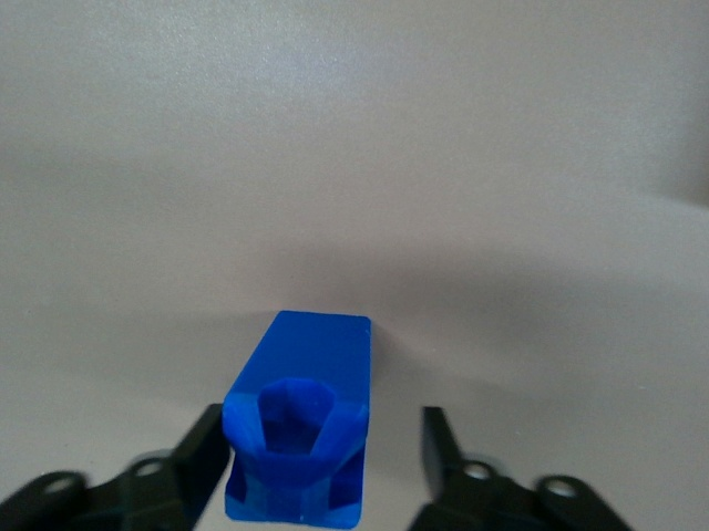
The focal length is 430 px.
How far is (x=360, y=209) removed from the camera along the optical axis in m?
0.196

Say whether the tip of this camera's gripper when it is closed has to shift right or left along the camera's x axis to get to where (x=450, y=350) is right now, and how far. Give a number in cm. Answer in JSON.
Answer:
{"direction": "right", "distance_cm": 5.5}

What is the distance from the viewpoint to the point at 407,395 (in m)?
0.218

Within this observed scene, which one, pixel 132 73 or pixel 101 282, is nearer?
pixel 132 73

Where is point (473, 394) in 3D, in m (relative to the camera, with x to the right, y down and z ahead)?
(0.058, 0.065, 0.217)

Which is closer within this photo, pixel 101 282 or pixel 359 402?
pixel 359 402

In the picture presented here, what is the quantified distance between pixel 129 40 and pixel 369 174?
0.387ft

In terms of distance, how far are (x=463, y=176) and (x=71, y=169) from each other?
0.179m

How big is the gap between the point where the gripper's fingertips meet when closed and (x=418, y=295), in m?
0.074

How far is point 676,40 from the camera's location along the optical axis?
0.177 m

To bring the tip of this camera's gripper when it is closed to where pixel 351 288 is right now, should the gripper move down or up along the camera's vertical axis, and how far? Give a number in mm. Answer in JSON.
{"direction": "up", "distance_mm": 43}

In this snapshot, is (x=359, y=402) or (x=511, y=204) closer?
(x=359, y=402)

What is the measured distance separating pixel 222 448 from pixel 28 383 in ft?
0.504

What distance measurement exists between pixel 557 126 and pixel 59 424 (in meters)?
0.290

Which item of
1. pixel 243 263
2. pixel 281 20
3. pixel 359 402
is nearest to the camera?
pixel 359 402

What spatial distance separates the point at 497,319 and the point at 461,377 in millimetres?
35

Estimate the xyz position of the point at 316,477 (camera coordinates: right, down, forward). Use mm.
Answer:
(-13, 63, 127)

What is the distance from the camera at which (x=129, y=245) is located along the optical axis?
202 mm

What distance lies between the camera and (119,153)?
192 millimetres

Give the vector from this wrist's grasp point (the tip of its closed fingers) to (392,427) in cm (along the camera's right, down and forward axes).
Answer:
(2.7, 3.1, 6.7)

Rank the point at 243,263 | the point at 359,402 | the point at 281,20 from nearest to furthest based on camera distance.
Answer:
1. the point at 359,402
2. the point at 281,20
3. the point at 243,263

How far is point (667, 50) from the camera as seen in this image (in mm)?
178

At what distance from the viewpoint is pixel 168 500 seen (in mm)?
88

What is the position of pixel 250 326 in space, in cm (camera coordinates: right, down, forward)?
(-5.4, 3.0, 21.1)

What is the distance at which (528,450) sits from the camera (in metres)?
0.224

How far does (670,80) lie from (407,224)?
127mm

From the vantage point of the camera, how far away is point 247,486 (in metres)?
0.135
